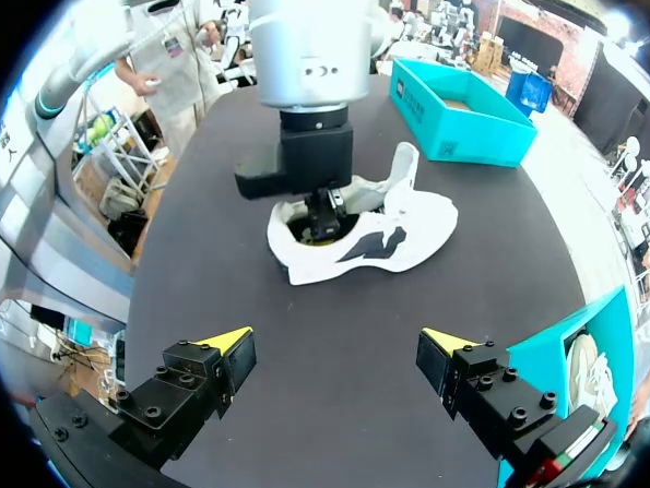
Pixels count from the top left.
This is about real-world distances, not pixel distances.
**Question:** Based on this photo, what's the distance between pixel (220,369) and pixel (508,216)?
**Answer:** 52.9 cm

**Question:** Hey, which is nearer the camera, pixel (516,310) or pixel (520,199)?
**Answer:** pixel (516,310)

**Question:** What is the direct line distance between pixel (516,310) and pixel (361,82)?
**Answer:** 40.1 cm

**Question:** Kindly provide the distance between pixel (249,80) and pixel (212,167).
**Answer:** 122.2 cm

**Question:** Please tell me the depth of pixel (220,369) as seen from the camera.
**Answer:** 7.0 cm

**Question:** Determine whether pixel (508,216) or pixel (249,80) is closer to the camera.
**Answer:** pixel (508,216)

